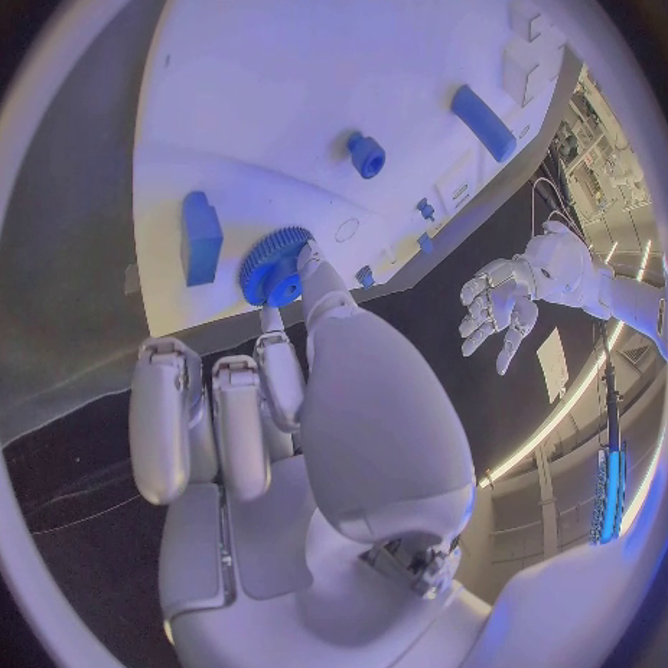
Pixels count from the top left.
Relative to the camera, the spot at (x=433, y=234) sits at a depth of 31.2cm.
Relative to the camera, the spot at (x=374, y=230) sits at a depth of 18.6cm.
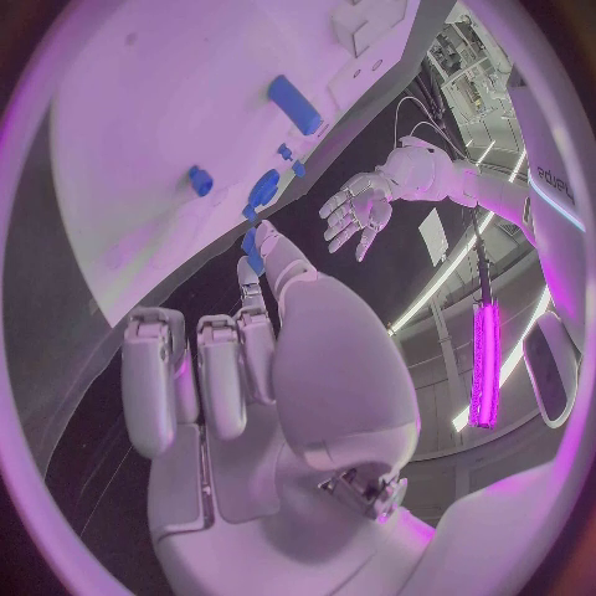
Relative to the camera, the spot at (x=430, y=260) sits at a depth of 104.2cm.
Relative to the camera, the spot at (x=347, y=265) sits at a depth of 109.6cm.
